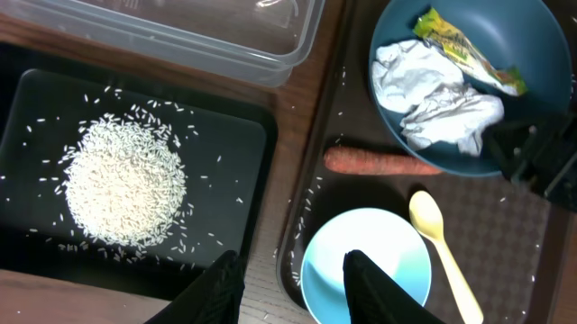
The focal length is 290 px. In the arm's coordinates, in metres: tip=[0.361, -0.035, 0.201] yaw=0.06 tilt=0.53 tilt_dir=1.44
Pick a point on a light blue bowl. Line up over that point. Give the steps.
Light blue bowl: at (367, 229)
Where the gripper would land: (267, 207)
Error right in the image ≈ 0.099 m
Error up in the image ≈ -0.020 m
Image right, in the arm's axes = (cos(yaw), sin(yaw)) = (cos(0.06), sin(0.06)) = (0.998, 0.060)
Image up, in the arm's axes = (-sin(yaw), cos(yaw)) = (-0.060, 0.998)
Move = error right × image right + error up × image up = 0.099 × (0.998, 0.060) + (-0.020) × (-0.060, 0.998) = (0.100, -0.014) m
Target = tip + move = (0.361, -0.035) + (0.100, -0.014) = (0.461, -0.049) m
Length of the move = √(0.100² + (-0.014)²) = 0.101 m
Lined up before moving (within 0.02 m)? 0.101 ≥ 0.02, so no
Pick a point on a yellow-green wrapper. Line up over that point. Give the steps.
Yellow-green wrapper: at (434, 30)
Where the gripper would land: (267, 207)
Error right in the image ≈ 0.165 m
Error up in the image ≈ 0.182 m
Image right, in the arm's axes = (cos(yaw), sin(yaw)) = (cos(0.06), sin(0.06)) = (0.998, 0.060)
Image up, in the arm's axes = (-sin(yaw), cos(yaw)) = (-0.060, 0.998)
Move = error right × image right + error up × image up = 0.165 × (0.998, 0.060) + 0.182 × (-0.060, 0.998) = (0.154, 0.192) m
Target = tip + move = (0.361, -0.035) + (0.154, 0.192) = (0.515, 0.157) m
Length of the move = √(0.154² + 0.192²) = 0.246 m
Lined up before moving (within 0.02 m)? 0.246 ≥ 0.02, so no
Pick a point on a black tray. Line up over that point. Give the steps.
Black tray: at (47, 82)
Where the gripper would land: (267, 207)
Error right in the image ≈ -0.219 m
Error up in the image ≈ 0.122 m
Image right, in the arm's axes = (cos(yaw), sin(yaw)) = (cos(0.06), sin(0.06)) = (0.998, 0.060)
Image up, in the arm's axes = (-sin(yaw), cos(yaw)) = (-0.060, 0.998)
Move = error right × image right + error up × image up = -0.219 × (0.998, 0.060) + 0.122 × (-0.060, 0.998) = (-0.226, 0.109) m
Target = tip + move = (0.361, -0.035) + (-0.226, 0.109) = (0.135, 0.074) m
Length of the move = √((-0.226)² + 0.109²) = 0.251 m
Lined up before moving (within 0.02 m)? 0.251 ≥ 0.02, so no
